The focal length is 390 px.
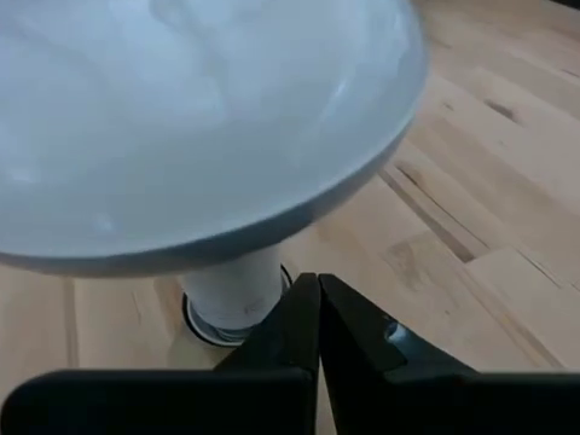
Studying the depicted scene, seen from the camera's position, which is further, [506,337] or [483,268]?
[483,268]

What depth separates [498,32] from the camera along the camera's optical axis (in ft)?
1.441

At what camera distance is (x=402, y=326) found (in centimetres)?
7.5

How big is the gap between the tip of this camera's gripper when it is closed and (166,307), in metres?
0.147

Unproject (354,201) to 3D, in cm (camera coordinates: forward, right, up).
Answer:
(27.5, 4.5, 1.1)

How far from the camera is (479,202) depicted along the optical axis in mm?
266

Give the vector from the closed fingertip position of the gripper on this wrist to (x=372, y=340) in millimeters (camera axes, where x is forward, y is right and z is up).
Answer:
(-41, 6, -2)

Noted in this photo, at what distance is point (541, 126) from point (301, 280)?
1.016 ft

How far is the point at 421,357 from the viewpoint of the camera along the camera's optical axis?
6.2cm

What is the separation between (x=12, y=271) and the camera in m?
0.254

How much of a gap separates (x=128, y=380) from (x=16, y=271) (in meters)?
0.278

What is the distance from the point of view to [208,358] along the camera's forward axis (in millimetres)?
204

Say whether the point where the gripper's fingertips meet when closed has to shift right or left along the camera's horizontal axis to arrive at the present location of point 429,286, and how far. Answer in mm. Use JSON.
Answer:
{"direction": "right", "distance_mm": 72}

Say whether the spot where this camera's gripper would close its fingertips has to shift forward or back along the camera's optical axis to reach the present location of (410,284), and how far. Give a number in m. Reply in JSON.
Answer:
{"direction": "forward", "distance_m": 0.117}

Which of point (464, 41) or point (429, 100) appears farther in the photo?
point (464, 41)

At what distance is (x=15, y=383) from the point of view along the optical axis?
0.658ft

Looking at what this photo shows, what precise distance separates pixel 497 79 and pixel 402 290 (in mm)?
263

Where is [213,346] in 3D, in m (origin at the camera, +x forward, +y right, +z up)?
(0.208, -0.041, -0.069)

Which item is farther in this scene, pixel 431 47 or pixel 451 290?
pixel 431 47

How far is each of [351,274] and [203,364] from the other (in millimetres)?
97

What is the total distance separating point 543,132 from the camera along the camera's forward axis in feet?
1.029

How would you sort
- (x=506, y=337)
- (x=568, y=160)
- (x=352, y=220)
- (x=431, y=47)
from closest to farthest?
(x=506, y=337)
(x=352, y=220)
(x=568, y=160)
(x=431, y=47)

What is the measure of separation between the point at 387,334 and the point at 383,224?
194 mm

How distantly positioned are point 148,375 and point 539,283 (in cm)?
24.2

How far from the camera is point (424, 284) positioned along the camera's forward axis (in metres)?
0.225

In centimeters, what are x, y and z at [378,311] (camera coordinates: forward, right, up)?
(8.1, 1.8, -1.9)

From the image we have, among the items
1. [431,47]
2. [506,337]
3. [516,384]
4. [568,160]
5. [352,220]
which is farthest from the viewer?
[431,47]
